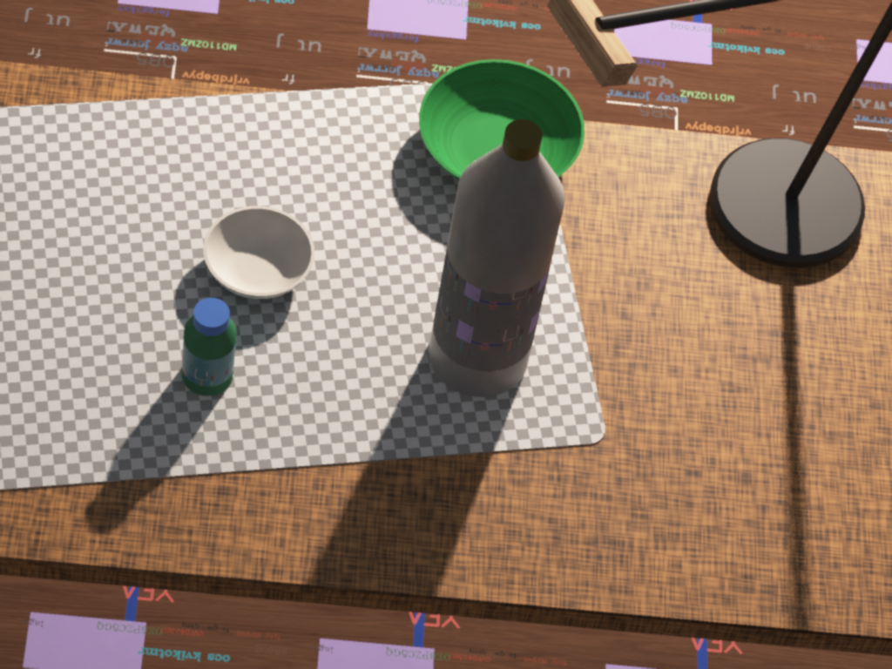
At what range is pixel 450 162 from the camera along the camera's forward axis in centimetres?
267.5

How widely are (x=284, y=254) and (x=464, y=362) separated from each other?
0.209 metres

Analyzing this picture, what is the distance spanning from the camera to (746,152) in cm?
271.1

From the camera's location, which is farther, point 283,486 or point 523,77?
point 523,77

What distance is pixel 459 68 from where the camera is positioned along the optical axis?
2.706 meters

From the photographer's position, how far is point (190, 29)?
366.0 cm

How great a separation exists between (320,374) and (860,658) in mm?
963

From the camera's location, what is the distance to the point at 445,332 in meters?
2.496

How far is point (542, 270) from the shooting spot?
2417 mm

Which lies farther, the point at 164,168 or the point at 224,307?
the point at 164,168

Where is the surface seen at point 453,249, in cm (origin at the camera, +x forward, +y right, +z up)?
(241.5, 0.6, 7.0)

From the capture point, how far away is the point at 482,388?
2.533 m

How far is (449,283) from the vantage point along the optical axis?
244.7cm

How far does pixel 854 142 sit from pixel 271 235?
1264mm

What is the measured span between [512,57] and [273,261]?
115.4cm

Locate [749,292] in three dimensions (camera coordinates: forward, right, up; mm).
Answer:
(2642, 274, 38)

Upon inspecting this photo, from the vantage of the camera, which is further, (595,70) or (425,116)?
(425,116)
